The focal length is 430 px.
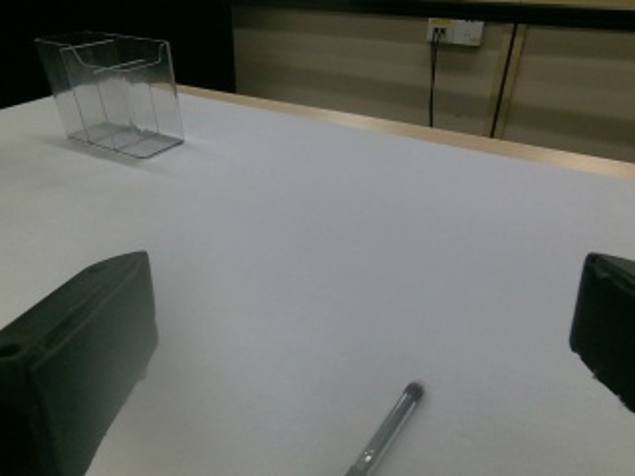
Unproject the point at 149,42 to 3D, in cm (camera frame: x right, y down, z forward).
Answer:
(-16.4, -19.2, 42.3)

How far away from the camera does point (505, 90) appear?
140.7cm

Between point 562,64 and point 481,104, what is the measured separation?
258 mm

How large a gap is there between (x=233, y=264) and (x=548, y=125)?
1443 mm

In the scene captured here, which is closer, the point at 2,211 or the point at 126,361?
the point at 126,361

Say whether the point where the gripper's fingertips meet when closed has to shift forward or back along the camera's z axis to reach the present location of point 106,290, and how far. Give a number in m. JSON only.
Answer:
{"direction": "back", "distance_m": 0.040}

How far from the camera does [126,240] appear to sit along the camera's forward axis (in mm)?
309

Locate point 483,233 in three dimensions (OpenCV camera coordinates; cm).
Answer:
(12.0, -0.4, 31.1)

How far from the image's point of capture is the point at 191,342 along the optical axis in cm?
23.0

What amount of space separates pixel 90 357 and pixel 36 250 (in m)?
0.282

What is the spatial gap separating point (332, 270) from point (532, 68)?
1384 millimetres

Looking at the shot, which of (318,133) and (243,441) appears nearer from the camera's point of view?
(243,441)

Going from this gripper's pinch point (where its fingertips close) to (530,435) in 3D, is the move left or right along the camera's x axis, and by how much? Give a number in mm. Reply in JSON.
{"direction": "right", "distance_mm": 81}

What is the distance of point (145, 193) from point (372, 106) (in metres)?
1.384

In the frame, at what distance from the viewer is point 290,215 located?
33.6 centimetres

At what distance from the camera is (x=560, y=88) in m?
1.340

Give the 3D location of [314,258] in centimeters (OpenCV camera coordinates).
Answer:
(-0.2, 1.4, 28.9)

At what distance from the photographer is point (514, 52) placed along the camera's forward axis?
1.343 meters

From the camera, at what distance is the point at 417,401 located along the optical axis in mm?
198

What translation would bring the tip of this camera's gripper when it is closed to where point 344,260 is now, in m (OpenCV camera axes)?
(0.008, 0.009, 0.175)

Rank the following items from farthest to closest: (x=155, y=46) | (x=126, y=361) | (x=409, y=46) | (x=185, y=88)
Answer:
(x=409, y=46) > (x=185, y=88) > (x=155, y=46) > (x=126, y=361)

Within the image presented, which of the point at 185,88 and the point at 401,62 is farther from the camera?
the point at 401,62

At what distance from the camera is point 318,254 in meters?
0.293

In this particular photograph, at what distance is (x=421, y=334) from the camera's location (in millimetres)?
232

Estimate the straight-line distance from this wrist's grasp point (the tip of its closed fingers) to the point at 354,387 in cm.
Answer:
11.4

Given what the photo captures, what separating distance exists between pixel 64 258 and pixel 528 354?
292mm

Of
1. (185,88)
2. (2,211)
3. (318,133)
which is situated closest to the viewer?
(2,211)
